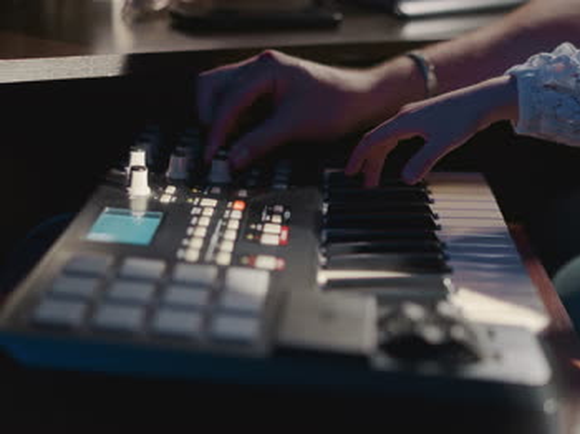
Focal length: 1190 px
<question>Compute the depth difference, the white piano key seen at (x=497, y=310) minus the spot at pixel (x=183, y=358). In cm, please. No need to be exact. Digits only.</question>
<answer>10</answer>
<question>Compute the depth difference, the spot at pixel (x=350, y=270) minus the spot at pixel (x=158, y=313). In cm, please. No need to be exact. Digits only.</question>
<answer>11</answer>
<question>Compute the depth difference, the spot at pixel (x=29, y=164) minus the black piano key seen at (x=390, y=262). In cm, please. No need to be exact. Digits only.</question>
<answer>20</answer>
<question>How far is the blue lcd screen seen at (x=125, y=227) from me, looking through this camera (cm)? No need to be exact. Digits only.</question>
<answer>75</answer>
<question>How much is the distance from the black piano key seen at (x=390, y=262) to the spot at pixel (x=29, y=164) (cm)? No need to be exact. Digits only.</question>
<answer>37</answer>
